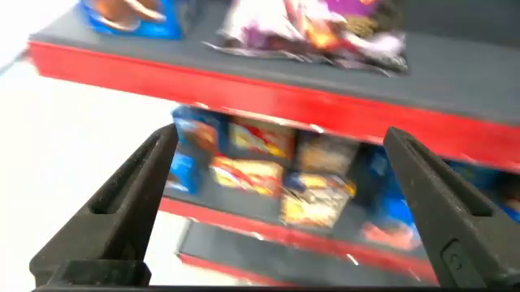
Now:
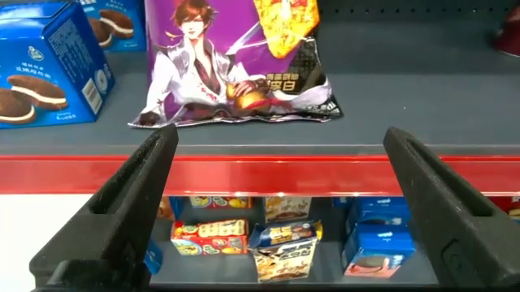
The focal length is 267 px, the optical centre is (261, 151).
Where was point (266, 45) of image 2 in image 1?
out of view
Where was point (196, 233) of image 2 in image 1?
[235, 166]
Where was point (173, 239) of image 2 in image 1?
[214, 167]
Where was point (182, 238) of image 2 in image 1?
[222, 168]
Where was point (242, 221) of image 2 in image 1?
[280, 167]
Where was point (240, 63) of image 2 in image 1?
[325, 2]
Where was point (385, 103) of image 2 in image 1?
[455, 70]
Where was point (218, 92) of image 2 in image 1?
[298, 28]
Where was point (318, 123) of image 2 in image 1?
[383, 77]
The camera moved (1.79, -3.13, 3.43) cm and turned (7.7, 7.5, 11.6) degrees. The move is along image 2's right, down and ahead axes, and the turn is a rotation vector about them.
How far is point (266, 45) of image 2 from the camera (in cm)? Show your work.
Match in image 1: out of view, so can't triangulate
Estimated depth ~ 21.0 cm
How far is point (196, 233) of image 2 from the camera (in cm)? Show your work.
Match in image 1: (235, 166)
Lens distortion: small
Corrected for the turn = (235, 166) rotated by (-7.7, -7.5, -11.6) degrees = (206, 212)
Parallax in y = 212 - 233 = -21 px
Pixels from centre = 212 - 151 = 61 px
Depth = (focal length * move down - pixels from centre * move ahead) / parallax = (267 * (-3.13) - 61 * 3.43) / (-21) = (-835.71 - 209.23) / (-21) = -1044.94 / (-21) = 49.8 cm
